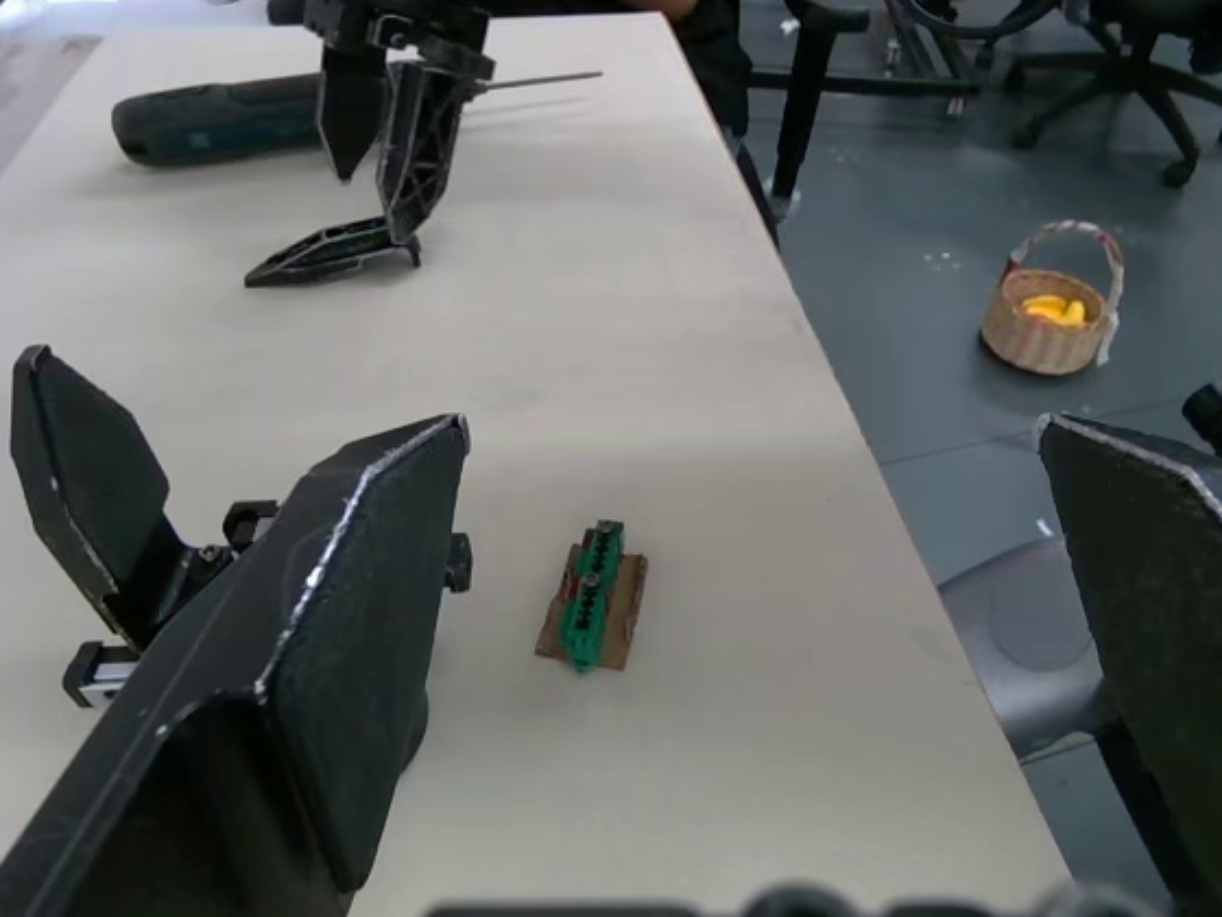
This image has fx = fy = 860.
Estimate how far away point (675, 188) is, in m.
0.448
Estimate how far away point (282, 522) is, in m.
0.071
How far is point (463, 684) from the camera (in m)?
0.252
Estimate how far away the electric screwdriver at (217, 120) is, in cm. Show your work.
Actual size ≈ 3.8 cm
Opposite edges: (214, 86), (222, 159)
Size in pixels = √((222 - 214)² + (159 - 86)²) = 73 px
Distance from the camera = focal length × actual size / size in pixels = 860 × 3.8 / 73 = 44.8 cm
